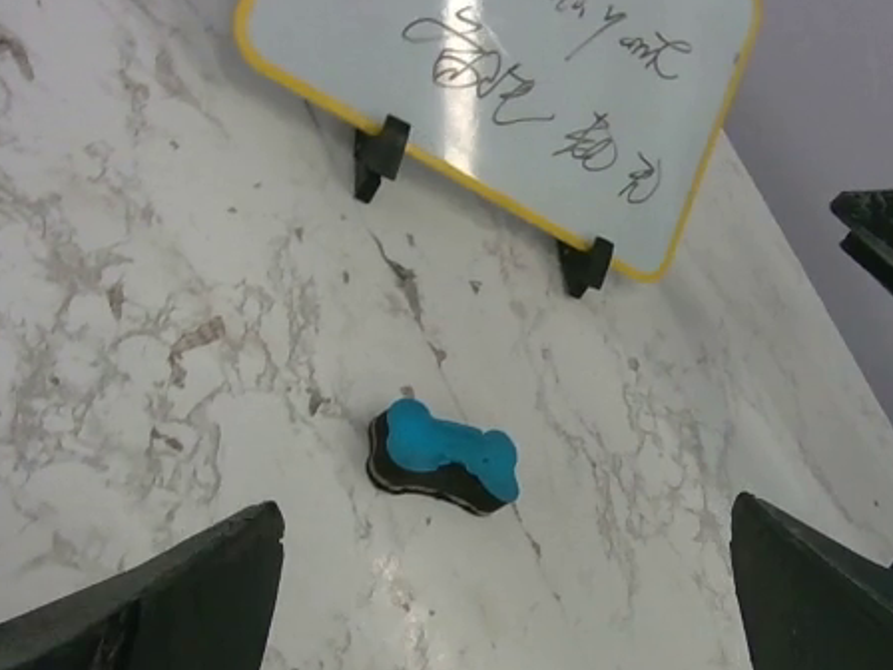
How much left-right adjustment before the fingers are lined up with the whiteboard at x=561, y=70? right by 0.031 m
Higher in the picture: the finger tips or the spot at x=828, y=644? the finger tips
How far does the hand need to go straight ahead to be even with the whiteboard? 0.364 m
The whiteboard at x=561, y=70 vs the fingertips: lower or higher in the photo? higher
